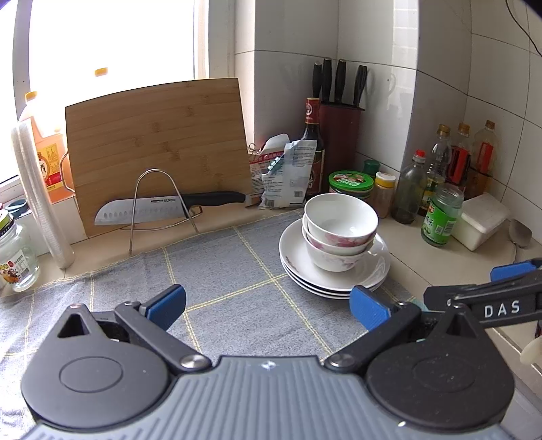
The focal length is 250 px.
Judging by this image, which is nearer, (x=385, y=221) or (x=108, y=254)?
(x=108, y=254)

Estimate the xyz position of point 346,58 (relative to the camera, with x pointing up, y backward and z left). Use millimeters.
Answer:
(449, -541, -204)

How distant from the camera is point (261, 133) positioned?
0.576 meters

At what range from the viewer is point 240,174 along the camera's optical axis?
50.6 centimetres

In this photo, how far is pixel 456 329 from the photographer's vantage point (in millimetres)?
72

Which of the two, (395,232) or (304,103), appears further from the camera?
(304,103)

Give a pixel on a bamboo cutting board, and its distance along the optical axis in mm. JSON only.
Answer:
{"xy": [159, 149], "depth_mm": 416}

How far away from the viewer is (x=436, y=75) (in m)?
0.414

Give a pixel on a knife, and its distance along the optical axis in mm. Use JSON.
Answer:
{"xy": [162, 210], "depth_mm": 437}

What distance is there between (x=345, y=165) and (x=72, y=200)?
649 millimetres

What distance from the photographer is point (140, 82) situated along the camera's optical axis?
51.1 cm

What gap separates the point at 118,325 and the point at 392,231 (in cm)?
54.2

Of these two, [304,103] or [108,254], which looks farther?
[304,103]

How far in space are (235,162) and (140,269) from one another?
27.6cm

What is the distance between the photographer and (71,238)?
43.8cm

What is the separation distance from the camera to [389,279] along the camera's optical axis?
1.286 ft

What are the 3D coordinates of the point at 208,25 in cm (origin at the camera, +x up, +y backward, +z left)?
(48.5, -45.1, 14.5)

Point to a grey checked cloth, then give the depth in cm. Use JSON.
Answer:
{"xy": [220, 270], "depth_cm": 40.7}

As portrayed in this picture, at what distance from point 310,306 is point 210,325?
0.143 m

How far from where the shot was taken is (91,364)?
4.7 cm
